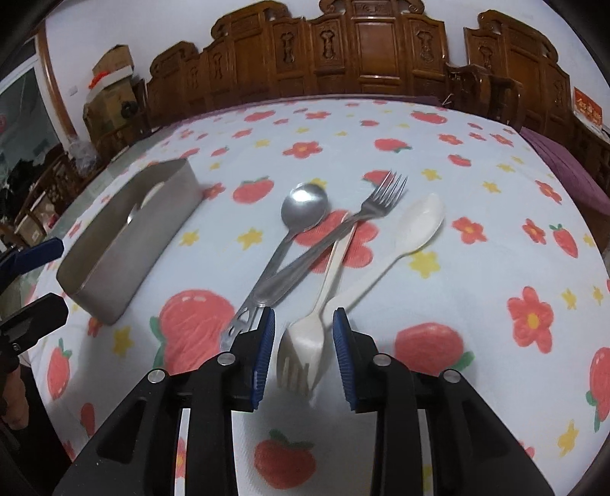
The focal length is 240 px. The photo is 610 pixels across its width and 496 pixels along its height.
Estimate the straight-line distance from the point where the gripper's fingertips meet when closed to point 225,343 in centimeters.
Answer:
6.1

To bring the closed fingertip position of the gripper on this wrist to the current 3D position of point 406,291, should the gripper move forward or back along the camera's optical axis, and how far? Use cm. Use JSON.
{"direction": "forward", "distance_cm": 2.1}

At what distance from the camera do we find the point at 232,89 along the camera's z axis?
1.12 m

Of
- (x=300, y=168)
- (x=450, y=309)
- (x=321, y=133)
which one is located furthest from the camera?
(x=321, y=133)

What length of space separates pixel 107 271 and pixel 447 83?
4.242ft

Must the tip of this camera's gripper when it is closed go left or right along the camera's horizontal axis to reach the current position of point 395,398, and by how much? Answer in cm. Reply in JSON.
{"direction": "right", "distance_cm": 2.7}

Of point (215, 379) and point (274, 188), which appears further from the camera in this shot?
point (274, 188)

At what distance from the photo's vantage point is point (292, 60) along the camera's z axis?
3.024 ft

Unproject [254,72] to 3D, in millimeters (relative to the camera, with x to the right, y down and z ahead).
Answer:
(-284, -1062, 1020)

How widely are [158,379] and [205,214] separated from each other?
21.9 cm

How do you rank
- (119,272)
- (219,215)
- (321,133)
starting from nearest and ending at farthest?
(119,272) → (219,215) → (321,133)

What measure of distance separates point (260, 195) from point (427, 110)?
44.2cm

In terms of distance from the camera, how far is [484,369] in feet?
0.34

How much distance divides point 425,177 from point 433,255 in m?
0.12

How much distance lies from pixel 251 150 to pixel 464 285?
0.34 metres

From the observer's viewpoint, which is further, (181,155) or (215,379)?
(181,155)

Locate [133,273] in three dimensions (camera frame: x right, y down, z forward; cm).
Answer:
(-16.7, 1.6, 18.6)

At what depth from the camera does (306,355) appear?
0.12m

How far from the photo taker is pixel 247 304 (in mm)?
164

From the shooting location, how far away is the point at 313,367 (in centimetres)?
12.2

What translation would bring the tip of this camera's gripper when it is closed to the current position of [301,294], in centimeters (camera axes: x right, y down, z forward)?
(-0.3, -1.0, 3.5)

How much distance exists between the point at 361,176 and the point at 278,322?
181 millimetres

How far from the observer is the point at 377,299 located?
5.96 inches

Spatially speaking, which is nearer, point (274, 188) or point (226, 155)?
point (274, 188)

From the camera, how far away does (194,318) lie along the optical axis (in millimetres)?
164

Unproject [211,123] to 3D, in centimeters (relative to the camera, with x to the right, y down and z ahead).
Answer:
(-26.5, -38.6, 56.0)

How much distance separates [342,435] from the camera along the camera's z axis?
3.94 inches
